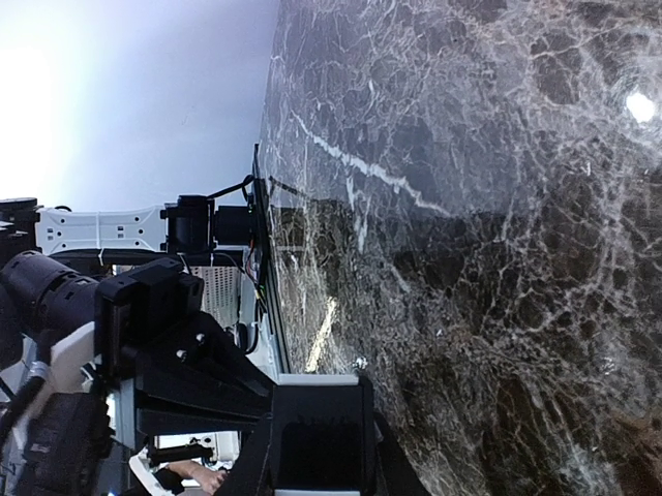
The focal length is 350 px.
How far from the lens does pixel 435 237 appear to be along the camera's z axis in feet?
0.367

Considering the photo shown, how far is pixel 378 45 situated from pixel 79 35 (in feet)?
1.995

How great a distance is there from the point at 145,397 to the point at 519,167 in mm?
179

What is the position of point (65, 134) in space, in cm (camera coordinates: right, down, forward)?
(-50.9, -22.8, 55.5)

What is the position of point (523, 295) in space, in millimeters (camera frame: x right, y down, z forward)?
(48, 11, 75)

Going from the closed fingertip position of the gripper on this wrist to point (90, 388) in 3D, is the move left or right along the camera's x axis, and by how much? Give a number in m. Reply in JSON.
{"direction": "left", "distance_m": 0.107}

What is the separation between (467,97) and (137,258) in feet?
1.580

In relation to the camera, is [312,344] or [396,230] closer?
[396,230]

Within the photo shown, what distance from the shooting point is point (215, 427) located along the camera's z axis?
6.12 inches

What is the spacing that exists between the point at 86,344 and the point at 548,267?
0.179 metres

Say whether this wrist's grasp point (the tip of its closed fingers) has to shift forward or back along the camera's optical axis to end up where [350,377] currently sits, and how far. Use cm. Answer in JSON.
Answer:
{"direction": "back", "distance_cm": 1.7}

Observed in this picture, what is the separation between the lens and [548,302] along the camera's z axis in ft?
0.221

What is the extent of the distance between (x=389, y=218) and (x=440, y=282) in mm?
43

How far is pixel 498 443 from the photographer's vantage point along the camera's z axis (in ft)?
0.252

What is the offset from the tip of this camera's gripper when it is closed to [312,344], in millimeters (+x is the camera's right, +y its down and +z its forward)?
(-6, 18, 160)

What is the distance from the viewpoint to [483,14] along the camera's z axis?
81mm

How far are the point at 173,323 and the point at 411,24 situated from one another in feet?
0.598

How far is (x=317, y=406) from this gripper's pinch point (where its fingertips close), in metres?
0.028

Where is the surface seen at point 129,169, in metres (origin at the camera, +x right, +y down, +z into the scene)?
(-0.396, -0.165, 0.650)

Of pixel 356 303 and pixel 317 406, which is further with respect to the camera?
pixel 356 303

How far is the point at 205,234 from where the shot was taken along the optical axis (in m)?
0.500

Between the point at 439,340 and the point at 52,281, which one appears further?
the point at 52,281

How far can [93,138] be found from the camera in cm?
58.1

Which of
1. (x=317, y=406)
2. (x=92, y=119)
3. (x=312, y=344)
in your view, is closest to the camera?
(x=317, y=406)

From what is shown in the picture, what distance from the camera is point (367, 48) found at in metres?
0.161

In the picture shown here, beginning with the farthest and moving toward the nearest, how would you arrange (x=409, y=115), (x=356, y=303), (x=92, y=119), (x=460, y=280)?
1. (x=92, y=119)
2. (x=356, y=303)
3. (x=409, y=115)
4. (x=460, y=280)

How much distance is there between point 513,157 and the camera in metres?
0.077
